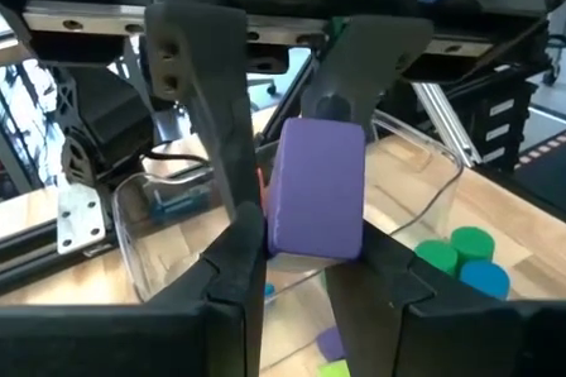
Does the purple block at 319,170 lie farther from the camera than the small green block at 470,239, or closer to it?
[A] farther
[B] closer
B
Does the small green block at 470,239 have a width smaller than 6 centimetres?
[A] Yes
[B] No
A
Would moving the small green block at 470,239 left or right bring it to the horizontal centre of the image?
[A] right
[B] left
B
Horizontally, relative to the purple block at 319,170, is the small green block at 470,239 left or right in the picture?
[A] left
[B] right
B
